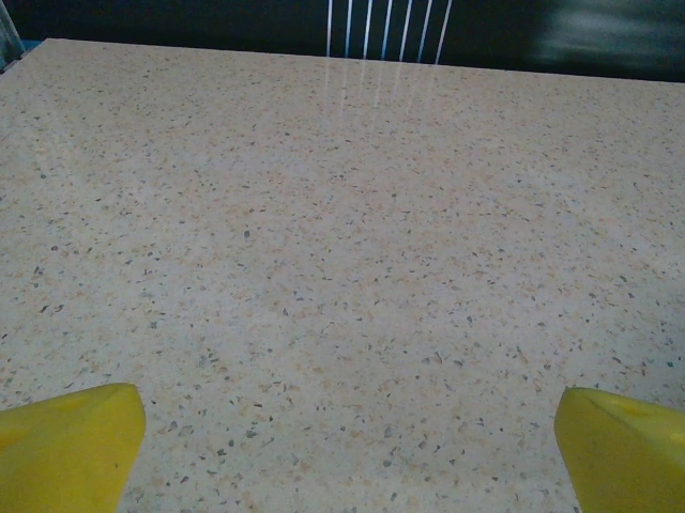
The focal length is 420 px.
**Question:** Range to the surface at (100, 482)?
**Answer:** 79 millimetres

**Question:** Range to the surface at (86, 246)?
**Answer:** 220 millimetres

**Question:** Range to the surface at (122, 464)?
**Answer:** 87 millimetres

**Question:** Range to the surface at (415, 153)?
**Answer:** 302 millimetres

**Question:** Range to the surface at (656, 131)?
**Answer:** 351 millimetres

